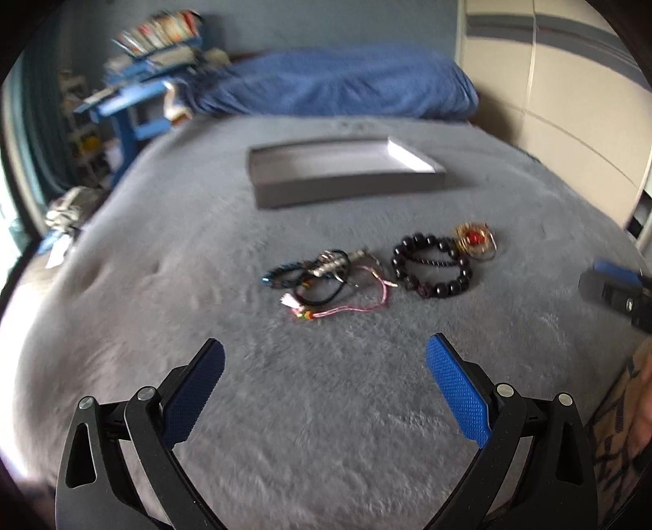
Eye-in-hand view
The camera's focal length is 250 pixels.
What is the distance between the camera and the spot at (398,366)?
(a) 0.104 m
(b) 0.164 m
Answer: (b)
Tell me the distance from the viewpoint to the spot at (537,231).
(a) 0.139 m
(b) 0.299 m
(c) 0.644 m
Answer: (b)
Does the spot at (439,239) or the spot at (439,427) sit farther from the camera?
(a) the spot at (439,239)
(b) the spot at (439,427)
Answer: (a)
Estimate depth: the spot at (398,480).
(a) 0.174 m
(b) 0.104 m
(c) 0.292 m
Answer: (b)
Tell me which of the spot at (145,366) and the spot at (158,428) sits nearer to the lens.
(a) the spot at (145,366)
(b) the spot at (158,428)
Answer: (b)
